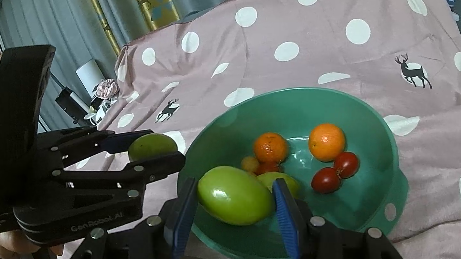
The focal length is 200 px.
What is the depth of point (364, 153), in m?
0.19
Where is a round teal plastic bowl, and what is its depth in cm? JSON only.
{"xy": [394, 148], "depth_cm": 12.1}
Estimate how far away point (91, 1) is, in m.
0.81
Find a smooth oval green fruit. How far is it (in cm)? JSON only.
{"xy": [236, 200], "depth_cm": 9.9}
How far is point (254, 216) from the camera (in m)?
0.10
